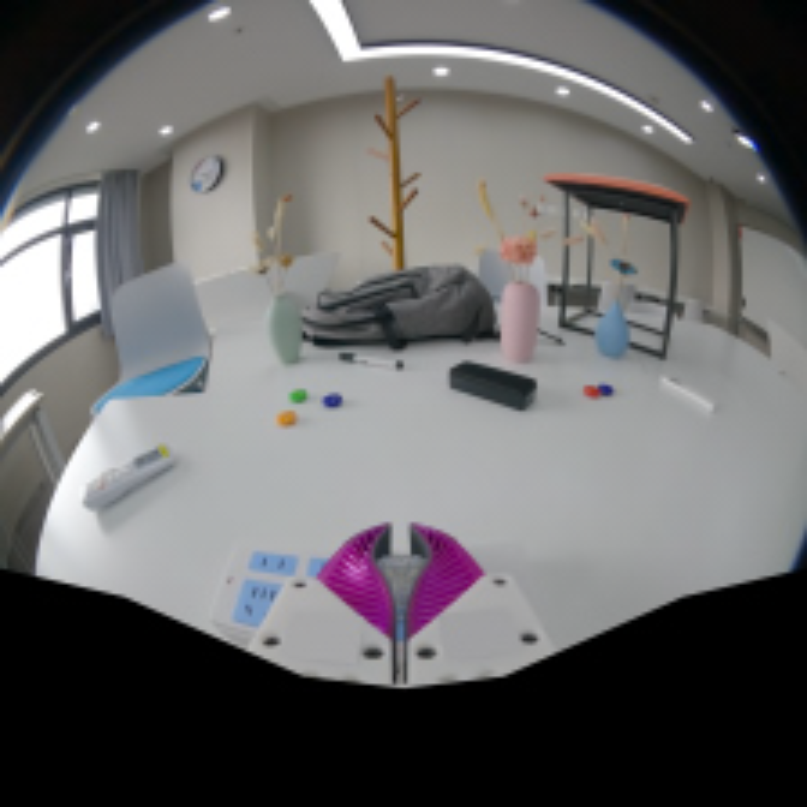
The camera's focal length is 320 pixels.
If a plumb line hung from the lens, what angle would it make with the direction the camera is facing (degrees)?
62°
